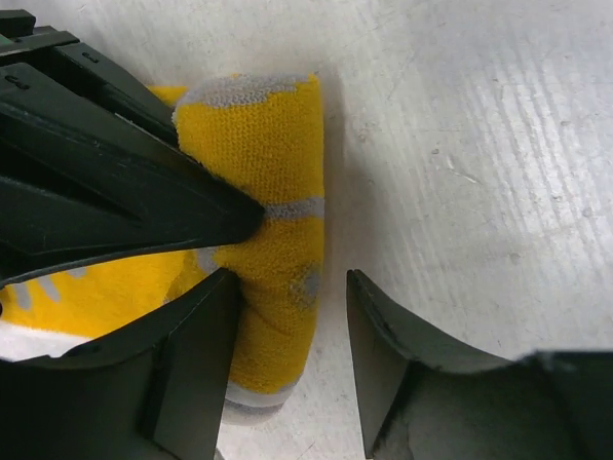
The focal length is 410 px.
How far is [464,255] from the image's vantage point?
153mm

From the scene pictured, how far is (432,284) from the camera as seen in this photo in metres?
0.159

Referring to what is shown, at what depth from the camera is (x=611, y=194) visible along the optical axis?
0.447 ft

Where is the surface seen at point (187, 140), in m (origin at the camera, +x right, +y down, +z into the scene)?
(-0.037, -0.028, 0.124)

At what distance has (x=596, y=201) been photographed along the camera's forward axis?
138mm

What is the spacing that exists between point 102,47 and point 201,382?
0.480ft

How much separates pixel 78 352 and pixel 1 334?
20.4 centimetres

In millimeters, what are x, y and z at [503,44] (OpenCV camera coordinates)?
(66, -62, 133)

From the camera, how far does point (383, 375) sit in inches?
3.15

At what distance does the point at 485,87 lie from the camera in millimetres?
138

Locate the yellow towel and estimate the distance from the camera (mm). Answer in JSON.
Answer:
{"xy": [278, 176], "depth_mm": 126}

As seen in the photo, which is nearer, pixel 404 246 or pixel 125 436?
pixel 125 436

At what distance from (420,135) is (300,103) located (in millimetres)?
50

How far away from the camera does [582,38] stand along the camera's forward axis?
5.03 inches

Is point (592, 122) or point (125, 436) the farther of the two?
point (592, 122)

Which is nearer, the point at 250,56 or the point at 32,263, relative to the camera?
the point at 32,263

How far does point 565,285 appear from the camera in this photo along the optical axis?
147 millimetres

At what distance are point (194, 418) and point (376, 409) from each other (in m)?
0.042
